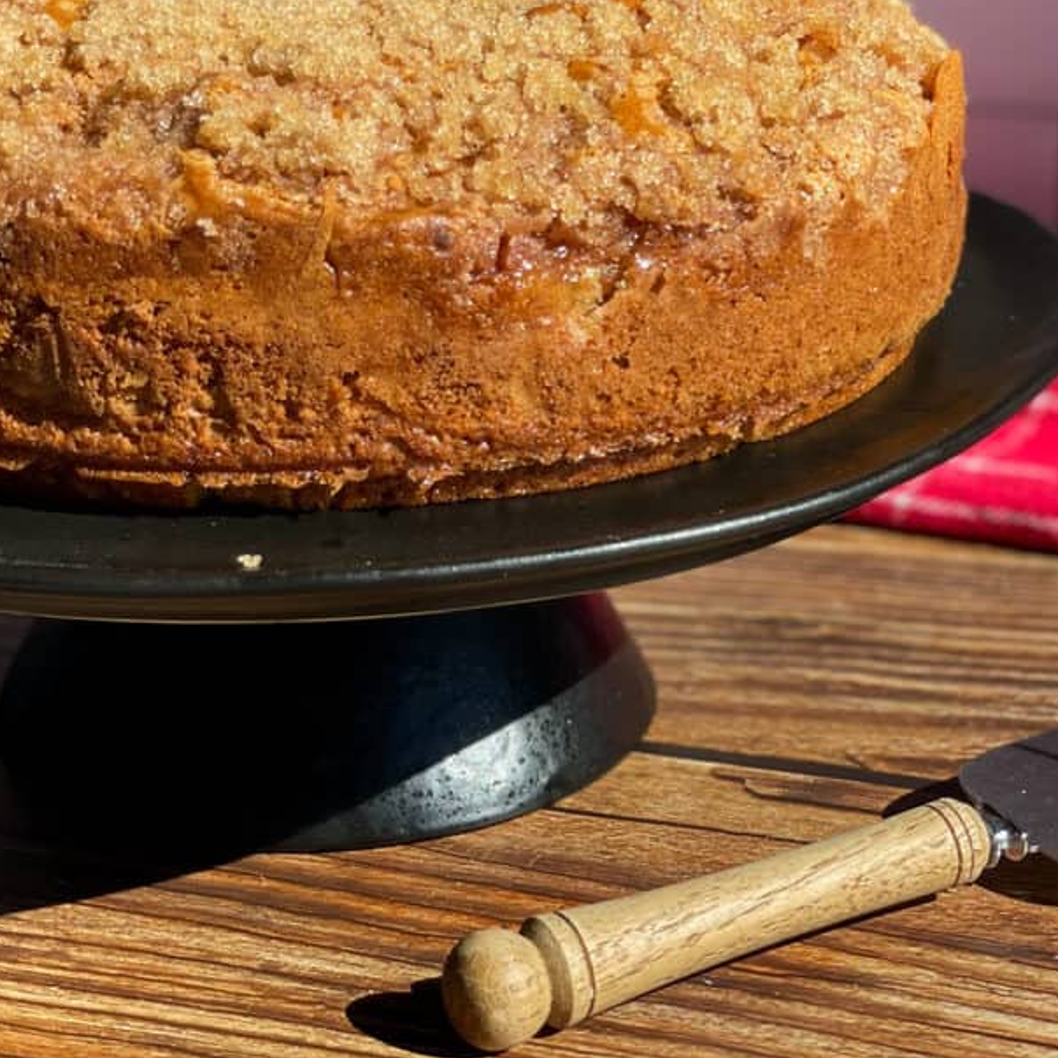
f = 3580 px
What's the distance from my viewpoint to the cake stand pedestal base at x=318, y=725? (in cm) About 68.7 centimetres.
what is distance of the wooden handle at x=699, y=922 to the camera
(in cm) About 62.5 centimetres.
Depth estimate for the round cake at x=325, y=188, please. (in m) About 0.616 metres.
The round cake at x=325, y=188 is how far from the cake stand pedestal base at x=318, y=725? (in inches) About 4.8 inches.
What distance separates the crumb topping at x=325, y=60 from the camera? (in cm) About 64.0 centimetres.
